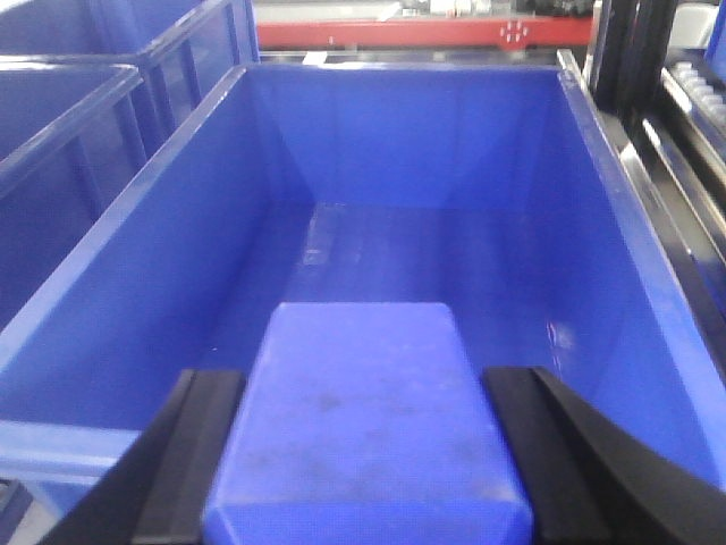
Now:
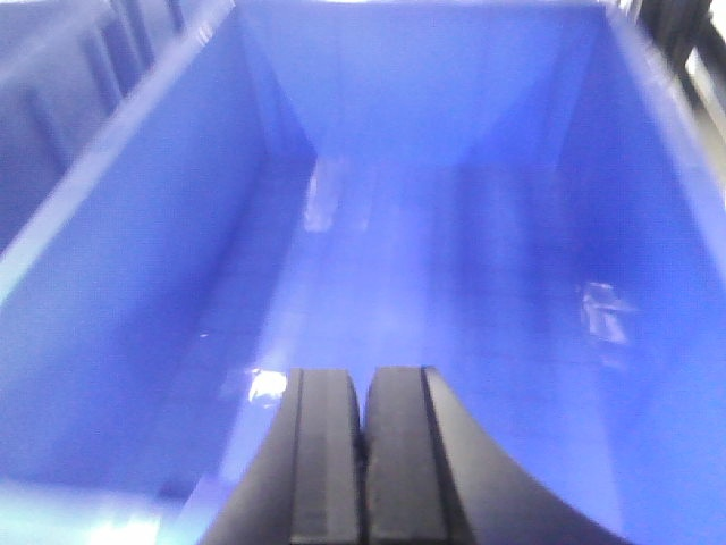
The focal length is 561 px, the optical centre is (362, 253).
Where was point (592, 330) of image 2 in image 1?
[555, 344]
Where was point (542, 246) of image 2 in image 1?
[513, 276]
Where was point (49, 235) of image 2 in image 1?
[100, 245]
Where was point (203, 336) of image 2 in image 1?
[214, 349]
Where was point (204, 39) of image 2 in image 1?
[219, 97]
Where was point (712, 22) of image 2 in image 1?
[665, 88]
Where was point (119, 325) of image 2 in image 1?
[147, 329]
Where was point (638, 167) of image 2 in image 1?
[582, 199]
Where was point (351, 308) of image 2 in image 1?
hidden
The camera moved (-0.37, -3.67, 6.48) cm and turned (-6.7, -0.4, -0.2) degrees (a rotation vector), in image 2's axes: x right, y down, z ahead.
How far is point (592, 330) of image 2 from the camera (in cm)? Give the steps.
In image 1: (555, 344)
Lens distortion: small
With the camera's turn undone = (555, 344) rotated by (6.7, 0.4, 0.2) degrees = (557, 278)
Shift in y = 278 − 330 = -52 px
Pixels from centre = 278 − 253 = 25 px
Depth = (focal length × move down − pixels from centre × move ahead) / shift = (561 × (-3.67) − 25 × 6.48) / (-52) = (-2058.87 − 162) / (-52) = -2220.87 / (-52) = 42.7 cm
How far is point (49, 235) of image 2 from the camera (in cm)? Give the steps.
In image 1: (100, 245)
Lens distortion: small
With the camera's turn undone = (100, 245) rotated by (6.7, 0.4, 0.2) degrees = (103, 178)
Shift in y = 178 − 235 = -57 px
Pixels from centre = 178 − 253 = -75 px
Depth = (focal length × move down − pixels from centre × move ahead) / shift = (561 × (-3.67) − (-75) × 6.48) / (-57) = (-2058.87 − (-486)) / (-57) = -1572.87 / (-57) = 27.6 cm
